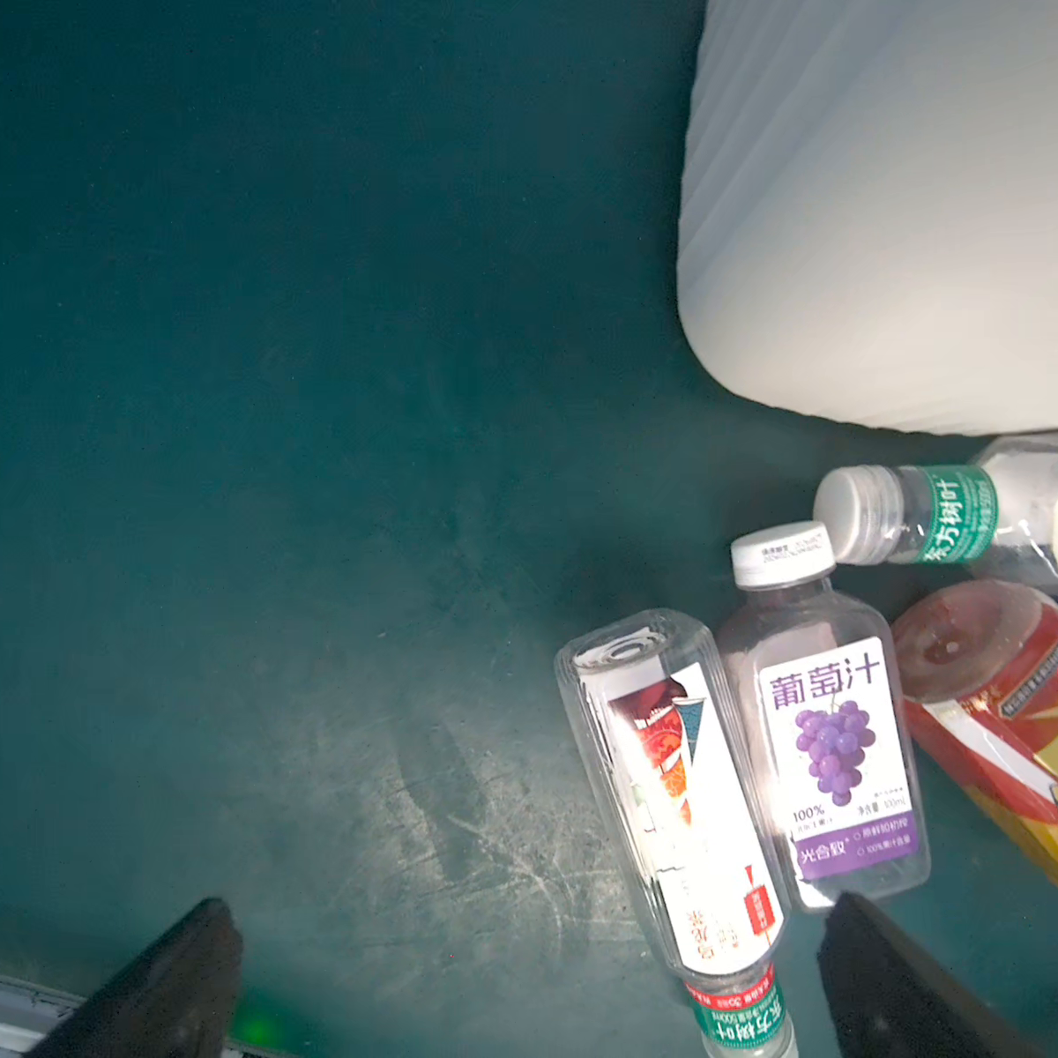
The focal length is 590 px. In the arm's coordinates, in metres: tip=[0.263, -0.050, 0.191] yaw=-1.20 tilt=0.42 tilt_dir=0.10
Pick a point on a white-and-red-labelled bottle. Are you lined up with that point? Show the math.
White-and-red-labelled bottle: pixel (673, 806)
Going straight down, the gripper lands at: (485, 647)
Gap right in the picture ≈ 0.066 m
Gap up in the picture ≈ -0.044 m
Picture right, in the arm's axes = (cos(yaw), sin(yaw)) = (cos(-1.20), sin(-1.20)) = (0.362, -0.932)
Picture up, in the arm's axes = (-sin(yaw), cos(yaw)) = (0.932, 0.362)
Move = gap right × picture right + gap up × picture up = 0.066 × (0.362, -0.932) + (-0.044) × (0.932, 0.362) = (-0.017, -0.077) m
New position = tip + move = (0.263, -0.050) + (-0.017, -0.077) = (0.246, -0.127) m
Length of the move = √((-0.017)² + (-0.077)²) = 0.079 m
Lined up (within 0.02 m)? 0.079 ≥ 0.02, so no
